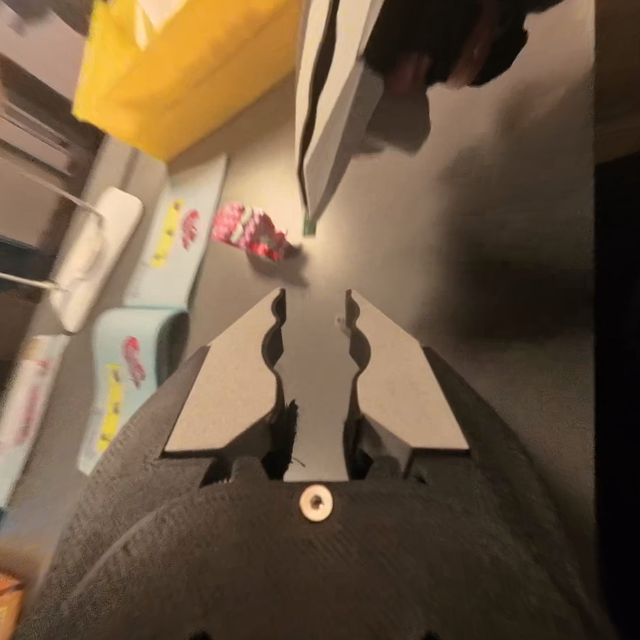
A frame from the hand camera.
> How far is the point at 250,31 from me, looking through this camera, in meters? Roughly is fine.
Approximately 0.26 m.
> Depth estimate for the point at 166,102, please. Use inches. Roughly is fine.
12 in or so.
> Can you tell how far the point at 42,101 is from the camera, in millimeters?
The camera is 1963 mm from the point at 42,101.
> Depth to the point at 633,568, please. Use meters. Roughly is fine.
The depth is 0.11 m.
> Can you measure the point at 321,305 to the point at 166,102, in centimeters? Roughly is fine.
Close to 32 cm.
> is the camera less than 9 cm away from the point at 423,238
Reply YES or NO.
NO.
